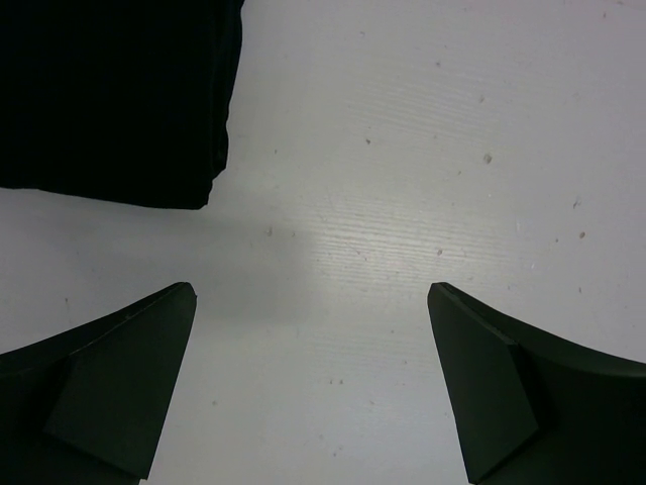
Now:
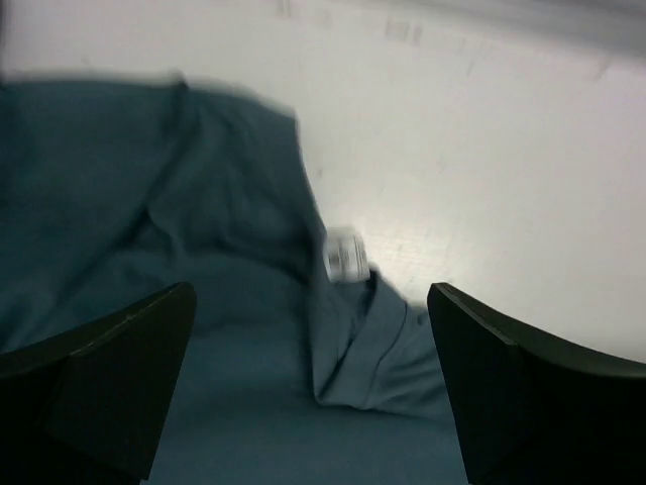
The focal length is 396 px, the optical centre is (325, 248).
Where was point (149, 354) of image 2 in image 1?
on the gripper
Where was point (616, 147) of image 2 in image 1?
out of view
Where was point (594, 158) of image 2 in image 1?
out of view
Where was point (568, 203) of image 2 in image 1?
out of view
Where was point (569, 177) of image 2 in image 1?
out of view
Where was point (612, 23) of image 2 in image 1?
out of view
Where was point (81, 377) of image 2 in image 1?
on the gripper
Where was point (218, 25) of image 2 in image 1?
out of view
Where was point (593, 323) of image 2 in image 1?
out of view
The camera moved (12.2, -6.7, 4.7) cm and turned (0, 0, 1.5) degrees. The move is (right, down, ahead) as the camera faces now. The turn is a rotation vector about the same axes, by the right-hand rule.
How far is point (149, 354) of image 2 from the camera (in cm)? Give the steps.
In image 1: it moves with the camera, so can't triangulate
Estimated depth ≈ 11.3 cm
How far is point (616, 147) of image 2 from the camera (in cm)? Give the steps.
In image 1: out of view, so can't triangulate
Estimated depth ≈ 28.7 cm
